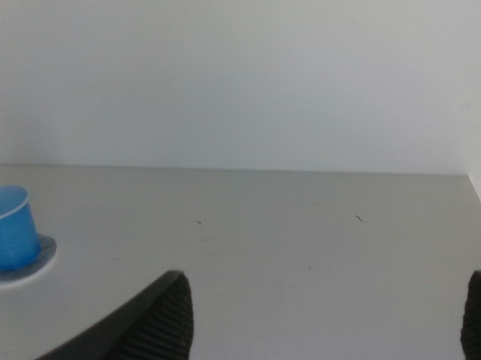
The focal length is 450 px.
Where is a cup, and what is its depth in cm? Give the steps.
Location: (10, 229)
Edges: (13, 185), (13, 270)
Size in pixels = 270 − 185 = 85 px
Actual size ≈ 9.2 cm
Depth = focal length × actual size / size in pixels = 450 × 9.2 / 85 = 48.7 cm
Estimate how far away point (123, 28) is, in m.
0.601
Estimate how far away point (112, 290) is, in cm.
48.5
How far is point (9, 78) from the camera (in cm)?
65.0
